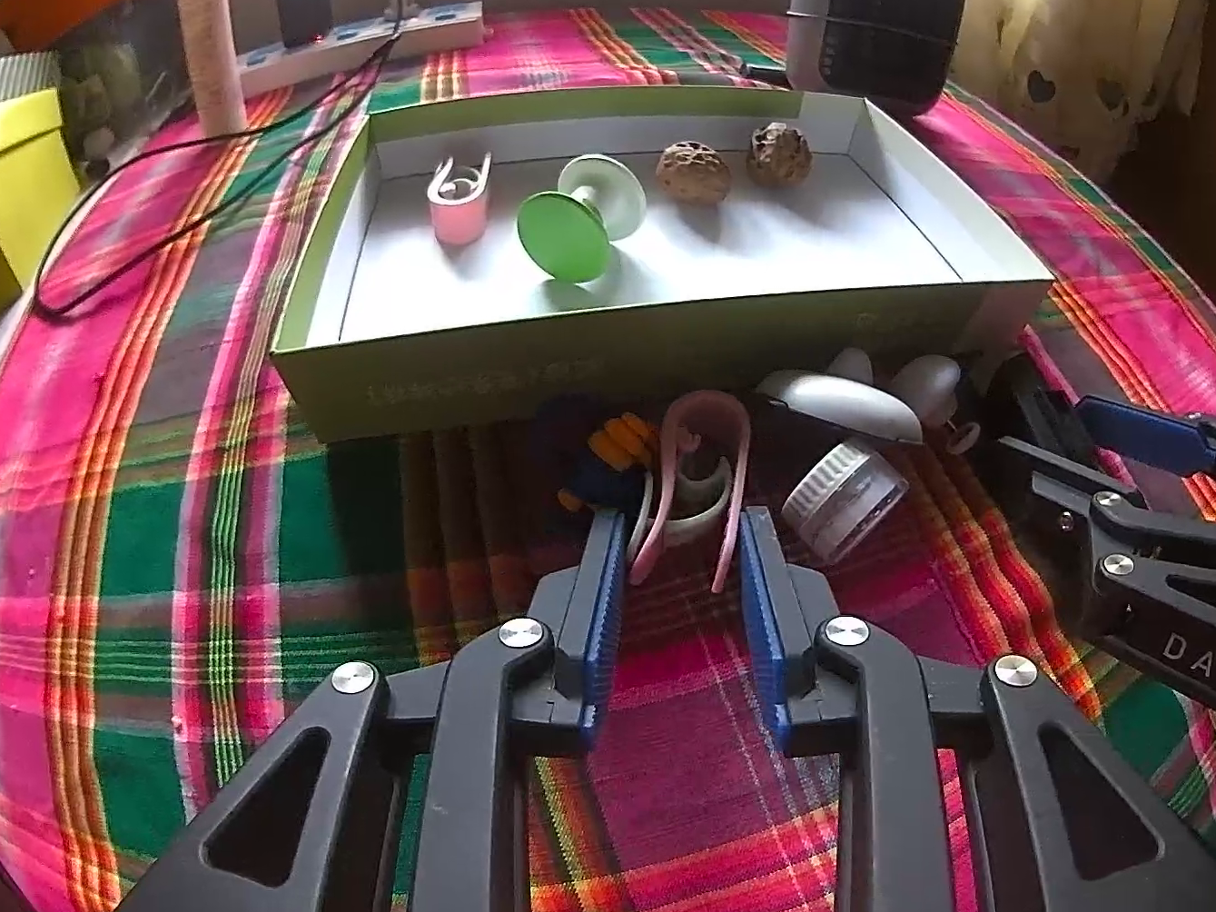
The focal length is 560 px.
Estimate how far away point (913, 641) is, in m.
0.118
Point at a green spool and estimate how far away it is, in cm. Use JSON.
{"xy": [578, 217], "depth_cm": 16.0}
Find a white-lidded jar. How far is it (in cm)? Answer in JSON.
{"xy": [848, 500], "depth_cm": 11.7}
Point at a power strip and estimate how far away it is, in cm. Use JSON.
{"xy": [364, 44], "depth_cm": 32.0}
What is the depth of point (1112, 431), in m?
0.154
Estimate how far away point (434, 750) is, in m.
0.052
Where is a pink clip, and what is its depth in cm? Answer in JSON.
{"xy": [457, 204], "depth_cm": 17.8}
